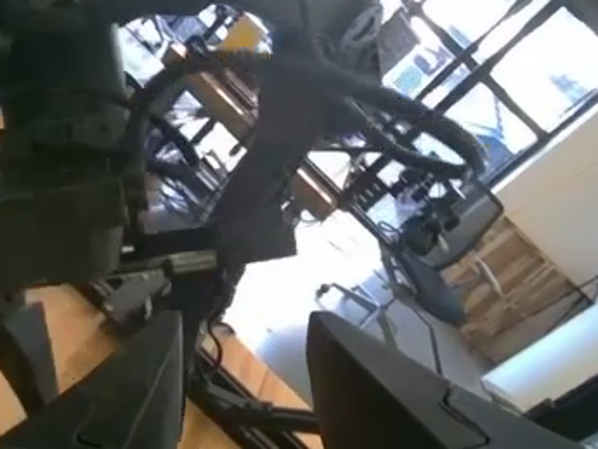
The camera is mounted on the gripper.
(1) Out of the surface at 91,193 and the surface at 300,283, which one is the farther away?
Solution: surface at 300,283
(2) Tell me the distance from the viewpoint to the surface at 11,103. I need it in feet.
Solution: 0.7
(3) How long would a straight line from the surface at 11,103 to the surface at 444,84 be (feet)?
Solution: 14.3
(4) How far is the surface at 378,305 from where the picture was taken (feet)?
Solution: 11.8
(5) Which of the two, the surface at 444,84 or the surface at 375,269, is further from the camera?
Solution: surface at 444,84
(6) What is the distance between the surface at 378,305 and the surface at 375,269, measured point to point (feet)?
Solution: 0.7
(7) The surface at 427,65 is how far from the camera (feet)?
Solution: 14.1
